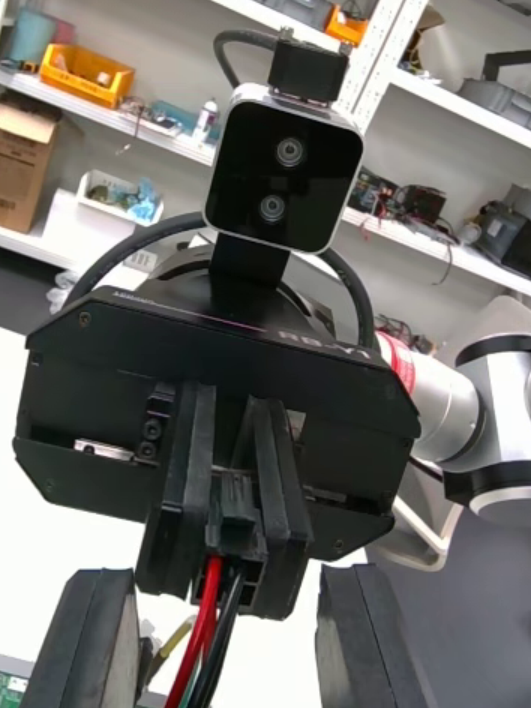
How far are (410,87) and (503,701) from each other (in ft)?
6.735

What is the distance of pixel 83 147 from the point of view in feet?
8.098

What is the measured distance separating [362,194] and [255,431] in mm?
2480

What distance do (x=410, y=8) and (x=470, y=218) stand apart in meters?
1.079

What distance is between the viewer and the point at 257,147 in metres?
0.176

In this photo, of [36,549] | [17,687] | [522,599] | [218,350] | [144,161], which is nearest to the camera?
[218,350]

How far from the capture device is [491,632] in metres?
1.882

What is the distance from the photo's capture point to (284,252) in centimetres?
21.7

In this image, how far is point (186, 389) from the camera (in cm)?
16.0

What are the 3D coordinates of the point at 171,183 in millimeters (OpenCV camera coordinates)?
(-417, -758, 2560)

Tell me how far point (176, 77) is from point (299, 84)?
8.226ft

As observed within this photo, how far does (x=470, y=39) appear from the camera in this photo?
2440 millimetres

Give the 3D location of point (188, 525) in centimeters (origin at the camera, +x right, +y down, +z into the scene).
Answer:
(-1.5, 3.3, 11.4)

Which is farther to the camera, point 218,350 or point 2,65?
point 2,65

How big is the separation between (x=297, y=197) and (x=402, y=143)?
8.959 ft

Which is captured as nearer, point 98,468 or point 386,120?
point 98,468

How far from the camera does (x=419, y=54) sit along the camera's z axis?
8.038 feet

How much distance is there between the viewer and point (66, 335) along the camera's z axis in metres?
0.163

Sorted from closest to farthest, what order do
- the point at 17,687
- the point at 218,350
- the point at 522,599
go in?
the point at 218,350 → the point at 17,687 → the point at 522,599

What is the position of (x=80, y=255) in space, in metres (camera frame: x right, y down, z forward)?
(-0.790, -0.421, 2.459)

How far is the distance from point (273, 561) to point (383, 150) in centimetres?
281.1

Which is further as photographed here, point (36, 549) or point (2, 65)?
point (2, 65)

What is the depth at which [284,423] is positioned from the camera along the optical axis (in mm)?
154
